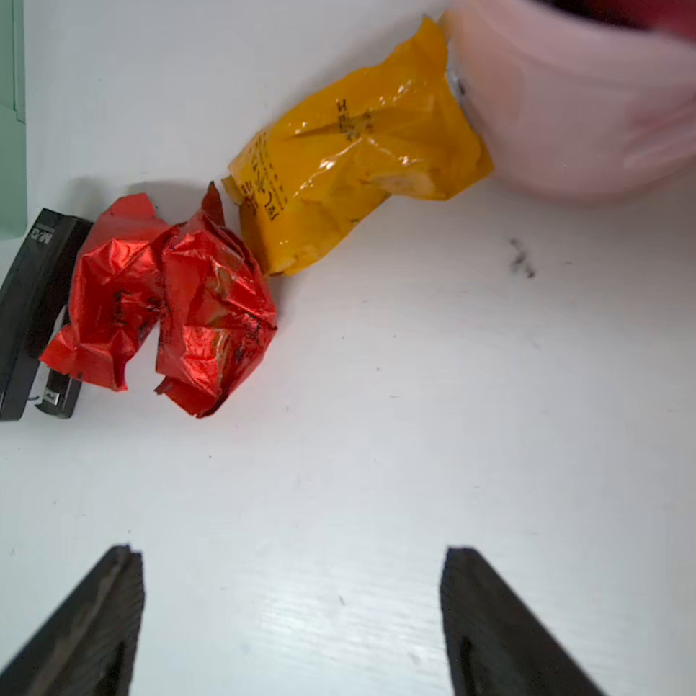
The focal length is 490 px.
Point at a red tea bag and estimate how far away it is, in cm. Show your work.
Position in the image: (217, 302)
Endpoints: (213, 412), (222, 209)
Size in the image = √((222 − 213)² + (412 − 209)²) = 203 px
Actual size ≈ 8.4 cm
Distance from the camera = focal length × actual size / size in the image = 490 × 8.4 / 203 = 20.3 cm
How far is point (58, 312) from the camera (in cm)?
24.3
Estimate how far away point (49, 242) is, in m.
0.238
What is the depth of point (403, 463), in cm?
20.1
